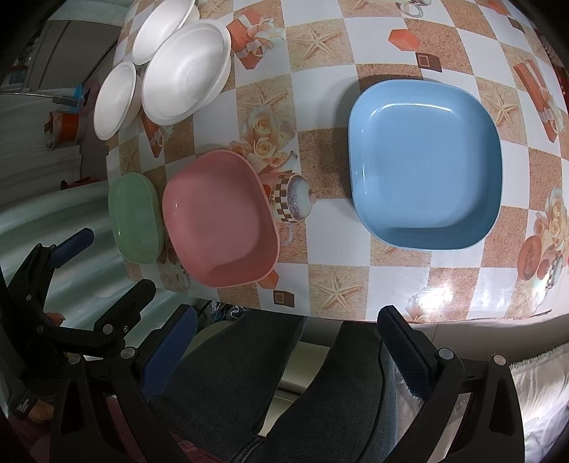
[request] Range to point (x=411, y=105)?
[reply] ~15.7 cm.
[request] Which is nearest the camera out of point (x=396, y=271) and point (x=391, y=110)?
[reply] Point (x=391, y=110).
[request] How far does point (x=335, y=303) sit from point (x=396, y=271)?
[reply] ~8.6 cm.
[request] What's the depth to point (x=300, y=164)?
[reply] ~22.2 cm.
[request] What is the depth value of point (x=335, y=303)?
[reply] ~26.5 cm.
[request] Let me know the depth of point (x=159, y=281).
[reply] ~38.3 cm.
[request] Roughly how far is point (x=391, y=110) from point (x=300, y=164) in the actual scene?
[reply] ~11.2 cm.
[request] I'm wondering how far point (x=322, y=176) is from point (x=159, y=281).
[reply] ~36.0 cm.
